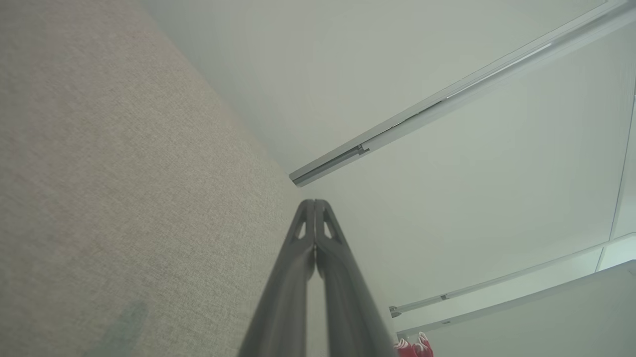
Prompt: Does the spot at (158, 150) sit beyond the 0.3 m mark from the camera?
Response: No.

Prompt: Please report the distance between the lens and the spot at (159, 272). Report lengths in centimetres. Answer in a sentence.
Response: The spot at (159, 272) sits 16.6 cm from the camera.

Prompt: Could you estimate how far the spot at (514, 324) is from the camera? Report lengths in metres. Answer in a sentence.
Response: From the lens, the spot at (514, 324) is about 1.111 m away.

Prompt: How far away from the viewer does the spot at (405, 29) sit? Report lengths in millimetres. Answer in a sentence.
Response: From the lens, the spot at (405, 29) is about 552 mm away.

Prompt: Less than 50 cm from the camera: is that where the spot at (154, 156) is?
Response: Yes.

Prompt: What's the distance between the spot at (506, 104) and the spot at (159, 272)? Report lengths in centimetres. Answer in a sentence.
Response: A straight line from the spot at (506, 104) to the spot at (159, 272) would be 85.7 cm long.

